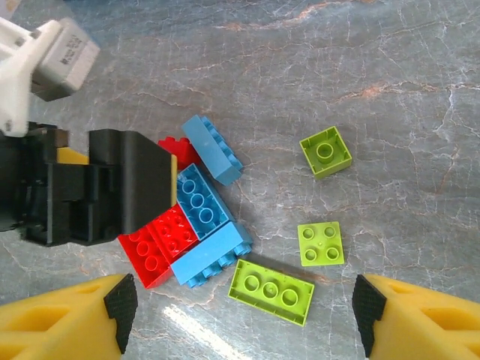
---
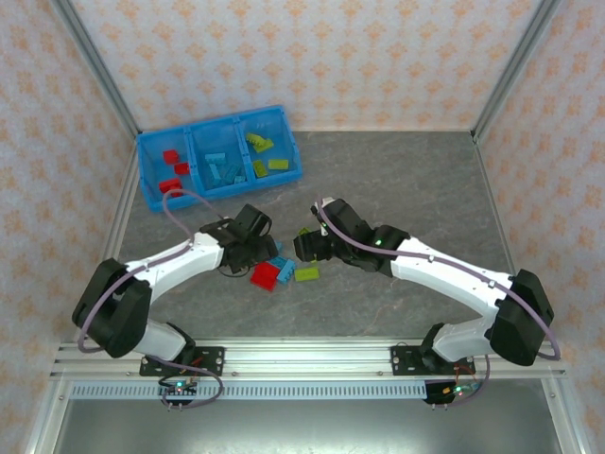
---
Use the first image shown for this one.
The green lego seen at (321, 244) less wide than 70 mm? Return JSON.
{"estimate": true}

